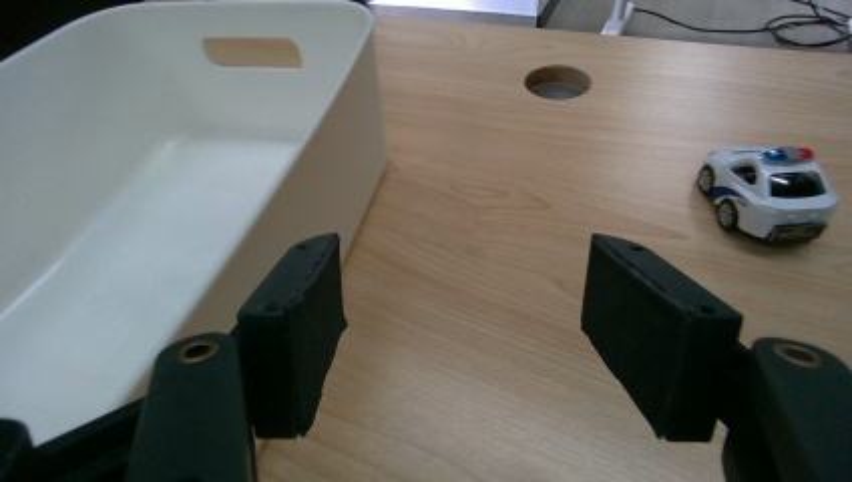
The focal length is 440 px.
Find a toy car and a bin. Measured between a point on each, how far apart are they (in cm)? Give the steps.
Toy car: pixel (768, 191), depth ≈ 20.2 cm
Bin: pixel (151, 199), depth ≈ 29.0 cm
Gap across the image ≈ 34.3 cm
Depth gap = 29.0 - 20.2 = 8.8 cm
Total distance = √(gap across the image² + depth gap²) = √(34.3² + 8.8²) = 35.4 cm
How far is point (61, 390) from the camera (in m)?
0.21
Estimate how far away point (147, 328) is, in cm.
22.4
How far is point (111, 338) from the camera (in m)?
0.22
